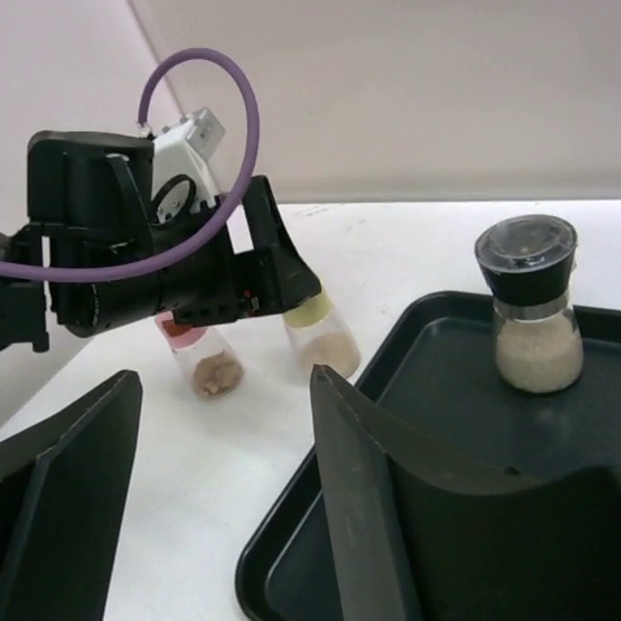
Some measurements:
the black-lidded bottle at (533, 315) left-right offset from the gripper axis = right by 21.3 centimeters
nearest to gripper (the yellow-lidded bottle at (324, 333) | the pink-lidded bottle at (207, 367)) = the yellow-lidded bottle
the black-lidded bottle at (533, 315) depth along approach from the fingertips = 14.9 centimeters
